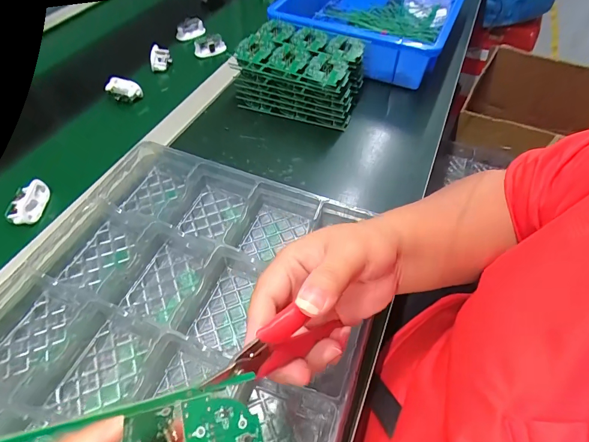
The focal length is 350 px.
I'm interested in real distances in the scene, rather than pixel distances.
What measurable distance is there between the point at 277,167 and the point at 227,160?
0.07 meters

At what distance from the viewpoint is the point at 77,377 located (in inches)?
11.51

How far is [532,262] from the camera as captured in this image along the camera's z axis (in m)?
0.22

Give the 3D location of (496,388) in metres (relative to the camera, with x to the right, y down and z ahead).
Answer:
(0.115, 0.095, 0.199)

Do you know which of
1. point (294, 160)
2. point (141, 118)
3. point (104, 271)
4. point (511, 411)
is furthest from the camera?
point (141, 118)

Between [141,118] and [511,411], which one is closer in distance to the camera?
[511,411]

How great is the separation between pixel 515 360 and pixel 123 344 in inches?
11.84

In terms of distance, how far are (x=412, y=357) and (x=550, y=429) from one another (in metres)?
0.18

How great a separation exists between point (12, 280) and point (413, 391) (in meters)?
0.36

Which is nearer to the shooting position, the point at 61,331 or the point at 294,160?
the point at 61,331

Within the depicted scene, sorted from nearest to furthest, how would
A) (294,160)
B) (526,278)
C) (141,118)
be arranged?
(526,278), (294,160), (141,118)

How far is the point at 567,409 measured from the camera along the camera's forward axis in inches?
6.91

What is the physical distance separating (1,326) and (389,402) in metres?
0.35

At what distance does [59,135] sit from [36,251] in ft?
1.43

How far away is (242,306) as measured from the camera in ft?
1.09

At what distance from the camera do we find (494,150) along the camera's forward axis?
84.5 centimetres

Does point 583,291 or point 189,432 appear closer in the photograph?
point 189,432

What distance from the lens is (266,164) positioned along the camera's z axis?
0.47 m

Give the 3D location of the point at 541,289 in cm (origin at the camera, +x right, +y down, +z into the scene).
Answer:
(14.9, 4.2, 21.2)

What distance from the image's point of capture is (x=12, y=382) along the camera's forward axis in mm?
291

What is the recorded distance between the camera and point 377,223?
24.9 cm

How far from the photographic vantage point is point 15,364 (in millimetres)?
300

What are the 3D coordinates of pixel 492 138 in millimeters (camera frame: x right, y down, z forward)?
(486, -203, 861)
